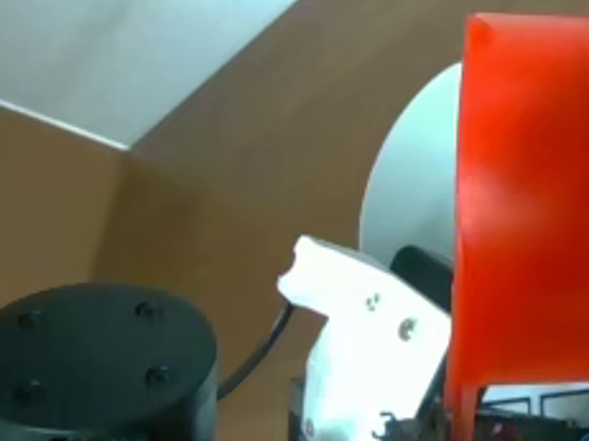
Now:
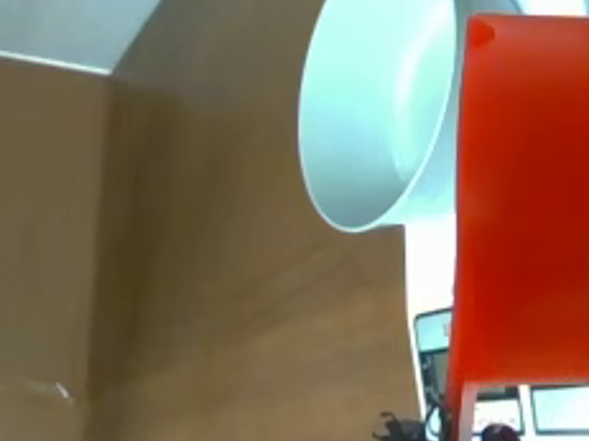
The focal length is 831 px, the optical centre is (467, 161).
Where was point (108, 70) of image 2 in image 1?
[126, 145]
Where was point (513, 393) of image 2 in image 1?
out of view
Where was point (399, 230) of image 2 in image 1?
hidden
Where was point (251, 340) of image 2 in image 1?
[239, 425]
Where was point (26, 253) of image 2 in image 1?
hidden
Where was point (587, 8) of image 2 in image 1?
out of view
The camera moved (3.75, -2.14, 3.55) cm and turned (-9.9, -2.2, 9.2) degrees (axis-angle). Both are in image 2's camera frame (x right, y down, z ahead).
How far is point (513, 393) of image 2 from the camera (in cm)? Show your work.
Same point in image 1: out of view, so can't triangulate
Depth by eye ≈ 33.4 cm
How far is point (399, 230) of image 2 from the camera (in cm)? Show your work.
Same point in image 1: hidden, so can't triangulate
Depth by eye ≈ 45.3 cm
